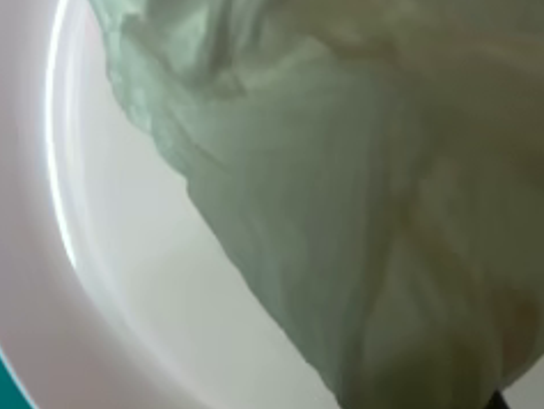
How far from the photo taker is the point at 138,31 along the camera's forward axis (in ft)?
0.516

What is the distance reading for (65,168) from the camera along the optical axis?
175mm

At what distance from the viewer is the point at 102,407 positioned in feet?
0.577

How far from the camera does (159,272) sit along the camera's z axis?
17.2 centimetres

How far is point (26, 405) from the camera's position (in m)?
0.204

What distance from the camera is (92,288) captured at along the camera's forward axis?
17.7 cm

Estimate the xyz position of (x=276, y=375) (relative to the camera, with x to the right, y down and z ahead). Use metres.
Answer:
(0.002, 0.036, 0.166)

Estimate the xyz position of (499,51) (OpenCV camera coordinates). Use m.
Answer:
(0.040, -0.027, 0.127)

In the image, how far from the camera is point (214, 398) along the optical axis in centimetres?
17.2

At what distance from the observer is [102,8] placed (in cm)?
16.1

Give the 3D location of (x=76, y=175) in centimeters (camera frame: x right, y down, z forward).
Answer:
(-4.1, -0.7, 17.5)

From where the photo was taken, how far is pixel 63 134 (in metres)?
0.174
